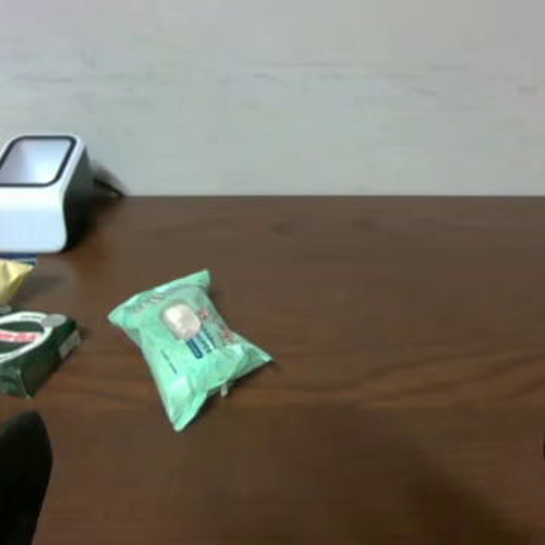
For alignment with the mint-green packet seen at x=197, y=355, what lateral step should the arm take in centimeters? Answer in JSON. Positive means left.
=> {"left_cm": 5.8}
For alignment with the white barcode scanner seen at x=34, y=197, what lateral step should the arm take in centimeters? Answer in JSON. Use signs: + is left.
=> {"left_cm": 24.0}
For alignment with the small dark green packet seen at x=15, y=348, what lateral step should the arm take in centimeters? Answer in JSON. Count left as positive.
=> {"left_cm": 18.2}
Looking down the gripper's axis, how far ahead of the tips is the mint-green packet seen at x=197, y=355 in centimeters? Answer in JSON.
=> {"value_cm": 19.1}
How much does the wrist need to advance for the fingertips to be even with the small dark green packet seen at x=15, y=348 in centimeters? Answer in JSON.
=> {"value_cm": 20.2}
